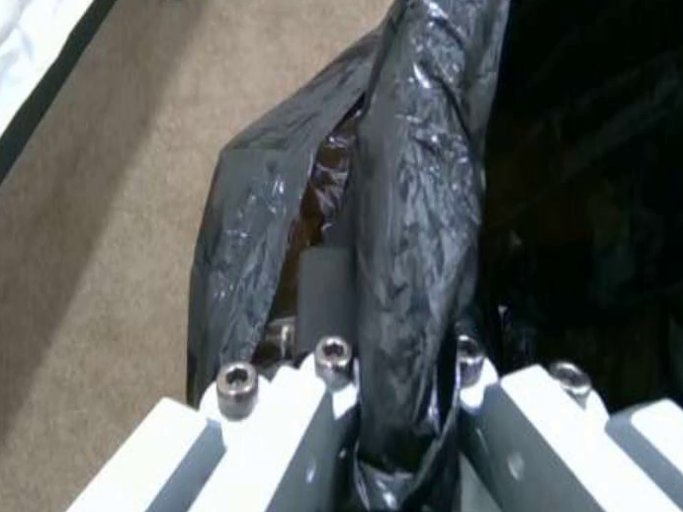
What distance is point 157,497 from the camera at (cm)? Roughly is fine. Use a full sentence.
The distance between the lens and point 157,497 is 7 cm.
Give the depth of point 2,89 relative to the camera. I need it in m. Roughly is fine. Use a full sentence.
Seen from the camera, point 2,89 lies at a depth of 0.28 m.
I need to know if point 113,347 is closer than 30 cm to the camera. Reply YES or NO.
NO
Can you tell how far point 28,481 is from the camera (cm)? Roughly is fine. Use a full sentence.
The distance from the camera to point 28,481 is 48 cm.
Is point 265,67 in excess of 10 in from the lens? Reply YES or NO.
YES
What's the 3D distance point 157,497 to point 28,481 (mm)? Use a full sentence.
Going straight from point 157,497 to point 28,481 covers 528 mm.
